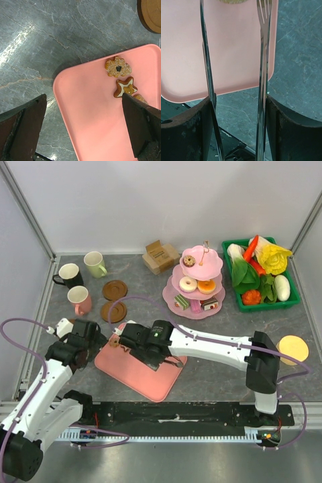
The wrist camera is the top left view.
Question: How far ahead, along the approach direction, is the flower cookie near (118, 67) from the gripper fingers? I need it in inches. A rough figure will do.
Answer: 4 in

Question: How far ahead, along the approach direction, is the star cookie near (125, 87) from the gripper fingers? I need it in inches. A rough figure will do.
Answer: 3 in

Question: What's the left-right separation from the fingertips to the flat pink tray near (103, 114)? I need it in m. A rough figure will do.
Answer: right 0.04 m

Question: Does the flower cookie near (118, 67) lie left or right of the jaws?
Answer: right

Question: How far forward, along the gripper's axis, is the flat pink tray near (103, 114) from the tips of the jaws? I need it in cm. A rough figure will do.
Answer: 4 cm

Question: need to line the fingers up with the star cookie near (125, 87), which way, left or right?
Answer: right

